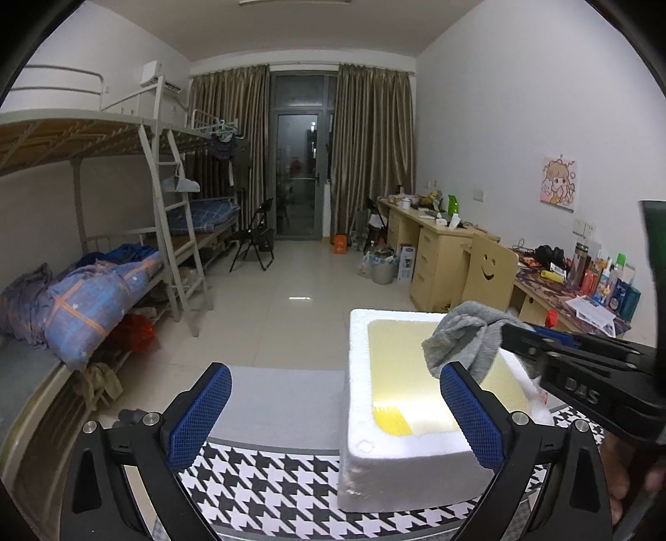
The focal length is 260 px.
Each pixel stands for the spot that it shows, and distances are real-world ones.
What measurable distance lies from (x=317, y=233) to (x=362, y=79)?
246.0cm

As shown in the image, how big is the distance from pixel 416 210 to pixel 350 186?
1286 mm

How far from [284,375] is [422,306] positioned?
1766mm

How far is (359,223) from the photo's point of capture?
3.230 meters

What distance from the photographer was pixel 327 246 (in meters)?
3.642

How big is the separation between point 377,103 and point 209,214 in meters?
2.711

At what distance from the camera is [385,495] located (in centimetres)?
16.2

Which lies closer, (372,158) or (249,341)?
(249,341)

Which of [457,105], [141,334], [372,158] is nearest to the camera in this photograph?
[141,334]

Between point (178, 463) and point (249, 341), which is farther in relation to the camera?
point (249, 341)

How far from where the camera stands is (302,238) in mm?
3872

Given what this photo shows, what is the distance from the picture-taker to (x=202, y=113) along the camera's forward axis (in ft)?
8.511

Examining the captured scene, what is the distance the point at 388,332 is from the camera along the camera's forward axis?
0.899 feet

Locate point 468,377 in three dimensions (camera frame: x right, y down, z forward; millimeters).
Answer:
(55, 36, 91)

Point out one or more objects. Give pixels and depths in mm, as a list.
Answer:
- black-and-white houndstooth cloth [266, 478]: 233 mm
- box [358, 374]: 196 mm

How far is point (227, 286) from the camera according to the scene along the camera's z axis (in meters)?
2.329

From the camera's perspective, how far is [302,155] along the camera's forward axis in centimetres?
332.4

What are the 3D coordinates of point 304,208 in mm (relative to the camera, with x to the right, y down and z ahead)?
(-452, -1210, 3667)
